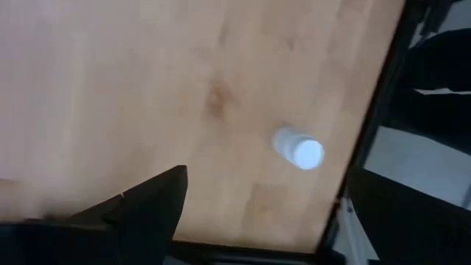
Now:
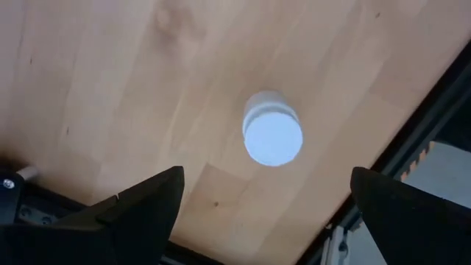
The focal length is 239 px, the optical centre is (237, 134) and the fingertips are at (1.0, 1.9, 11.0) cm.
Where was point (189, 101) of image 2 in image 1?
[236, 147]
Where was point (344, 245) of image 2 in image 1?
[350, 208]
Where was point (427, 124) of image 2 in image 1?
[375, 117]
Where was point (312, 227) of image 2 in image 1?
[327, 203]
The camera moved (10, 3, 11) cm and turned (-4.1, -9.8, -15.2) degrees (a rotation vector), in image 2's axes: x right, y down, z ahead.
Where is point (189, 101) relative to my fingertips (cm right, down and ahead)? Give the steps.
Same point in image 1: (236, 147)
Lens distortion: small
With the camera's turn undone = (236, 147) rotated by (4.1, 9.8, 15.2) degrees = (276, 135)
Disparity in x = 276 - 189 = 87 px
Pixels from centre = 276 - 237 = 39 px
Depth = (focal length * move right - pixels from centre * move ahead) / disparity = (239 * 10 - 39 * 11) / 87 = (2390 - 429) / 87 = 1961 / 87 = 22.5 cm
Right of the camera = (x - centre x) * depth / focal length = (189 - 237) * 22.5 / 239 = -4.5 cm
Down from the camera = (y - centre y) * depth / focal length = (101 - 134) * 22.5 / 239 = -3.1 cm
From the fingertips = (right, down, depth) - fingertips = (-4.5, -3.1, 22.5) - (1.0, 1.9, 11.0) = (-5.5, -5.0, 11.5) cm
Between the fingers? no
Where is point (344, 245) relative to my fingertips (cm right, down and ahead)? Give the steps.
Same point in image 1: (350, 208)
Lens distortion: small
With the camera's turn undone = (350, 208) rotated by (4.1, 9.8, 15.2) degrees = (377, 230)
Disparity in x = 377 - 344 = 33 px
Pixels from centre = 377 - 237 = 140 px
Depth = (focal length * move right - pixels from centre * move ahead) / disparity = (239 * 10 - 140 * 11) / 33 = (2390 - 1540) / 33 = 850 / 33 = 25.8 cm
Right of the camera ≈ 11.7 cm
Down from the camera ≈ 12.1 cm
From the fingertips = (right, down, depth) - fingertips = (11.7, 12.1, 25.8) - (1.0, 1.9, 11.0) = (10.7, 10.2, 14.8) cm
Between the fingers? no
